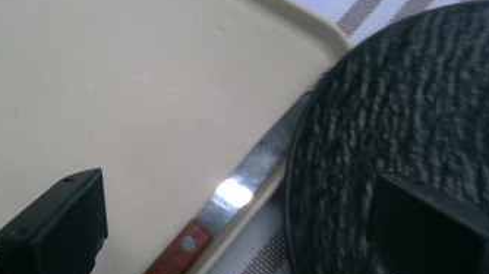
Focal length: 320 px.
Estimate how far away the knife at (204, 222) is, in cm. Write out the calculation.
Actual size ≈ 1.3 cm
Opposite edges: (197, 215), (219, 235)
Size in the image = √((219 − 197)² + (235 − 215)²) = 30 px
Distance from the camera = focal length × actual size ÷ size in the image = 320 × 1.3 ÷ 30 = 13.9 cm
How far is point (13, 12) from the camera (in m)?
0.203
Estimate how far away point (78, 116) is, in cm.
17.5
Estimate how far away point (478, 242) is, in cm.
6.0
